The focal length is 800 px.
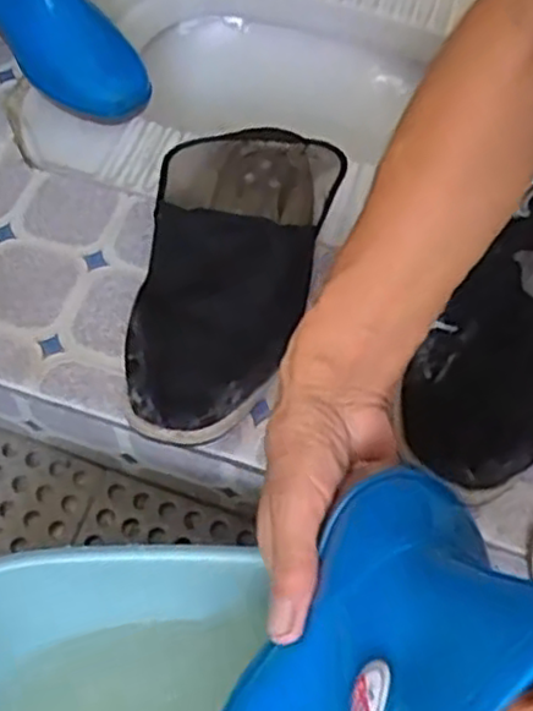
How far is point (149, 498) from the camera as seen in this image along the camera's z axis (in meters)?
0.608

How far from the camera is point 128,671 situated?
508mm

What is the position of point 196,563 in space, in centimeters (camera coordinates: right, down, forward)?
(-4.1, 11.8, 47.5)

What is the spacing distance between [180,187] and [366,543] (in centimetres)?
32.5

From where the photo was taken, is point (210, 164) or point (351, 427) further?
point (210, 164)

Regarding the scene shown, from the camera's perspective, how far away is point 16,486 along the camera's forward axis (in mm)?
601

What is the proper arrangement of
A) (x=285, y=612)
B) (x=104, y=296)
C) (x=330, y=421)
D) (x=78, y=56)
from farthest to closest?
(x=78, y=56) > (x=104, y=296) > (x=330, y=421) > (x=285, y=612)

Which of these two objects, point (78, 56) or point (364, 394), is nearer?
point (364, 394)

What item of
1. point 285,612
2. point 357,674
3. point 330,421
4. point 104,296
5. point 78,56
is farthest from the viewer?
point 78,56

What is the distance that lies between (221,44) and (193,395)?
45.1cm

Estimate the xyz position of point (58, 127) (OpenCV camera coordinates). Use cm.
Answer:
(-17.9, -19.5, 66.4)

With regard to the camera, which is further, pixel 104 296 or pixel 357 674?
pixel 104 296

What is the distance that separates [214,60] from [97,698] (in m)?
0.586

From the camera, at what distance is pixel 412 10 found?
75.0 cm

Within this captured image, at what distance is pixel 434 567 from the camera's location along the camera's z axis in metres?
0.312

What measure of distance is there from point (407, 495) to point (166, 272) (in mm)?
243

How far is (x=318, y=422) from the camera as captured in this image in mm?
401

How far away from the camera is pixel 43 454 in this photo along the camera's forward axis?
611mm

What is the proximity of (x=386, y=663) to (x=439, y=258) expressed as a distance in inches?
7.83

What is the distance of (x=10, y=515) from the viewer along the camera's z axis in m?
0.593

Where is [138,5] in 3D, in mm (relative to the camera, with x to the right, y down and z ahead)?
(-126, -344, 754)

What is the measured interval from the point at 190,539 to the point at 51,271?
0.219 metres

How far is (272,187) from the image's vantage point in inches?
23.96
